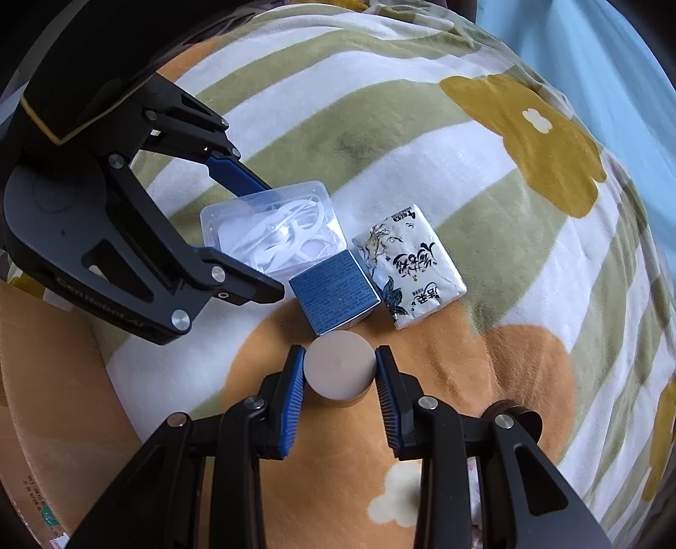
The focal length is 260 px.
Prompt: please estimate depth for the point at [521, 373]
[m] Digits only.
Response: 0.130

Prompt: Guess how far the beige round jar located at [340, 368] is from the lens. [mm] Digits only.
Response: 106

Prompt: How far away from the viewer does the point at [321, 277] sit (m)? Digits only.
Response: 0.129

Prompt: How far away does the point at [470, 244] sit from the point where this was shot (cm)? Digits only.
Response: 15.0

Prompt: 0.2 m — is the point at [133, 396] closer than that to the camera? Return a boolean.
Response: true

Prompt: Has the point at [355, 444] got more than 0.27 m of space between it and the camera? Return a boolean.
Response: false

